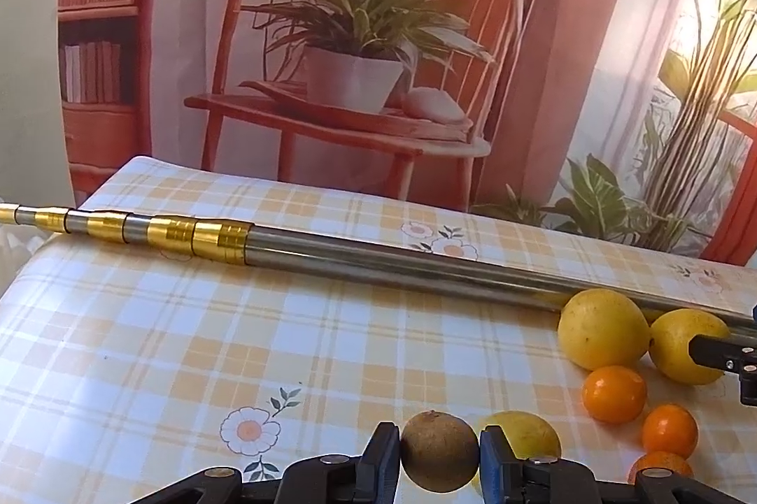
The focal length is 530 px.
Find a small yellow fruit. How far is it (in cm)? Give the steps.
Location: (603, 329)
Opposite edges: (598, 289), (607, 365)
Size in the image = √((607 − 598)² + (365 − 289)²) = 77 px
Real size ≈ 4.9 cm
Distance = focal length × real size / size in the image = 530 × 4.9 / 77 = 33.7 cm
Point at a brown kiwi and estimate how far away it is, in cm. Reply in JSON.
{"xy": [439, 452], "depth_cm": 13.3}
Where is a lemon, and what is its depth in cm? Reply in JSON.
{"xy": [529, 433], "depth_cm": 23.4}
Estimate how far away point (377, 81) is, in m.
0.676
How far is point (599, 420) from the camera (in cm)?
30.0
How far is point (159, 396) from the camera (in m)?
0.252
